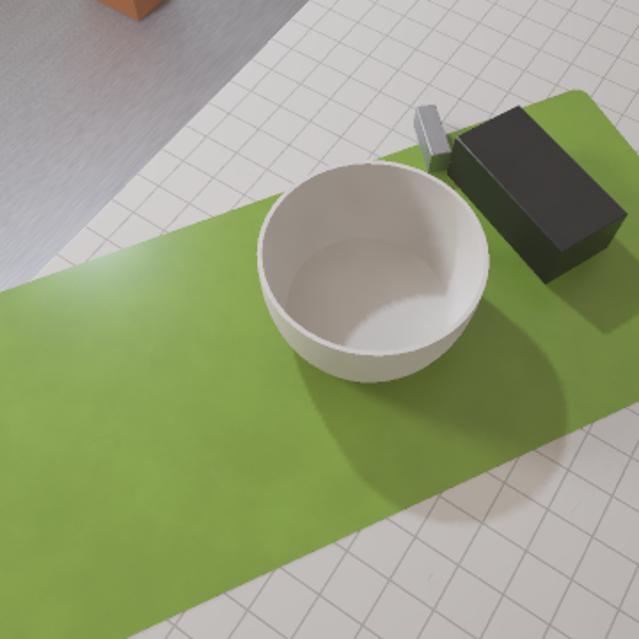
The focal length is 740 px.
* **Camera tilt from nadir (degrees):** 28
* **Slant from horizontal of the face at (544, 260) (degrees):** 90
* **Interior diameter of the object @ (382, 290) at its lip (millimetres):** 148
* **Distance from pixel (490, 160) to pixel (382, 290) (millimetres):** 131
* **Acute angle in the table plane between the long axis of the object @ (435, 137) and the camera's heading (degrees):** 10
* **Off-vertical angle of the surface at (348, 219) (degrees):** 18
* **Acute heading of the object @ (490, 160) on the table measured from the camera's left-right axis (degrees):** 58
